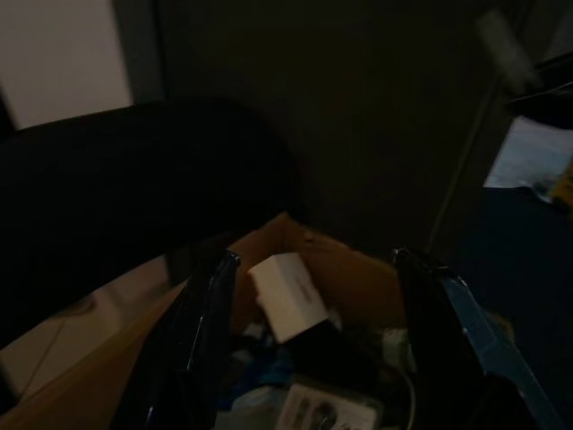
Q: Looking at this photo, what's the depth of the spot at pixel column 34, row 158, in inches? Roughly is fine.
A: 16
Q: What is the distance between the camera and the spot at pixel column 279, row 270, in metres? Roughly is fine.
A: 0.50
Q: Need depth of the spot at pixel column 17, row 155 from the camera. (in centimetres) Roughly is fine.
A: 39
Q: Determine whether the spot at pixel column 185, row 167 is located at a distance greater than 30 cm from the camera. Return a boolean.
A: true
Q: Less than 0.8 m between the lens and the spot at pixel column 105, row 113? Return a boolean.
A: true
